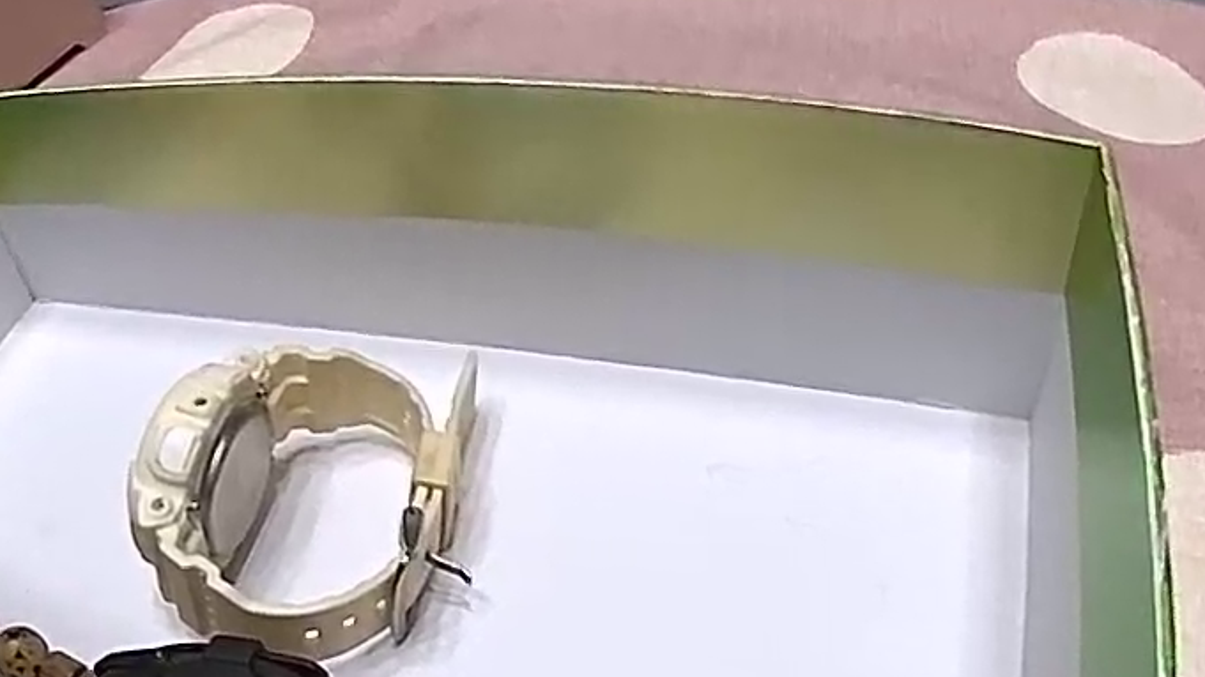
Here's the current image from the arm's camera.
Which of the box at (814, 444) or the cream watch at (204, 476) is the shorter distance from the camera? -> the cream watch
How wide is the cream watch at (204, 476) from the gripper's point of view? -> 6.2 cm
